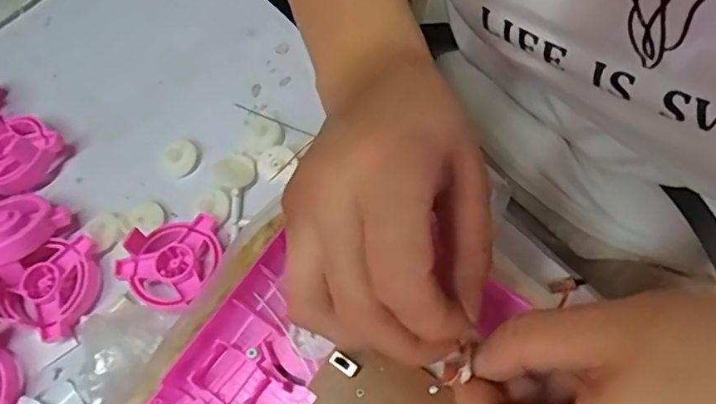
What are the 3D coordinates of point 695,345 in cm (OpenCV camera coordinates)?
(10.1, 4.3, 16.8)

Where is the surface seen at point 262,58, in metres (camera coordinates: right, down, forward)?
(-0.061, -0.093, 0.376)

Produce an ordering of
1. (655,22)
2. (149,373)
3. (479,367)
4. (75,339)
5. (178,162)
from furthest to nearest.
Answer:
(178,162), (75,339), (149,373), (479,367), (655,22)

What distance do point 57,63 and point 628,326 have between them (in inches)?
14.93

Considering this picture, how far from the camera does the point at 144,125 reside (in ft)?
1.211

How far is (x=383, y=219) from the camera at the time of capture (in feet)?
0.618

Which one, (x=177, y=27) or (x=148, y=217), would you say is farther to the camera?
(x=177, y=27)

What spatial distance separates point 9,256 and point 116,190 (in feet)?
0.209

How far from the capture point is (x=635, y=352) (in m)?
0.172

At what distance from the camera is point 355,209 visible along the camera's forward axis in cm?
19.5

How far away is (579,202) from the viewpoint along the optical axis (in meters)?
0.347

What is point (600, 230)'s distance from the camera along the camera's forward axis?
35.3cm

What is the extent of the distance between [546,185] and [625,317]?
0.604ft

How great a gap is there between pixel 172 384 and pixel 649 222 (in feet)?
0.890

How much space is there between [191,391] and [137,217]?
0.114 meters

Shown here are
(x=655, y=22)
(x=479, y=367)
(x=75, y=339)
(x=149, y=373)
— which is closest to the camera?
(x=655, y=22)

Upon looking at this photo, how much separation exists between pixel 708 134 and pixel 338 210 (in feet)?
0.491

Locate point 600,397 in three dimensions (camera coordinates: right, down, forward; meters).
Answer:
(0.074, 0.060, 0.173)

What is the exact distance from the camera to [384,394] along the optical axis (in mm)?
249

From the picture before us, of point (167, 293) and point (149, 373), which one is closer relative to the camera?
point (149, 373)

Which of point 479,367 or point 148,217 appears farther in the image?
point 148,217

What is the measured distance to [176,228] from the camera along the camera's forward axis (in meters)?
0.321

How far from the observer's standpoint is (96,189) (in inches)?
13.75
